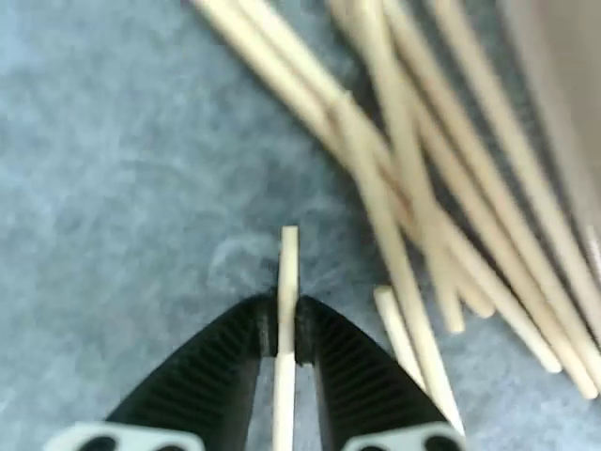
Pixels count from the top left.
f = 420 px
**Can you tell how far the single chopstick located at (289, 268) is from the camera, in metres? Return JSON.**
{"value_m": 0.114}

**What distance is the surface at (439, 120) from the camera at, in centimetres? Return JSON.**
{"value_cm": 10.6}

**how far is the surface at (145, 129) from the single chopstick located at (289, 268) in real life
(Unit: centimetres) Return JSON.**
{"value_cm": 5.1}

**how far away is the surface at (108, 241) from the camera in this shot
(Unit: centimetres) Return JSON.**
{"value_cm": 11.0}

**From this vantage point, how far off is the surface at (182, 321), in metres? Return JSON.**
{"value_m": 0.117}

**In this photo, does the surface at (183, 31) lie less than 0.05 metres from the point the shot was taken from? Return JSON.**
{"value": false}

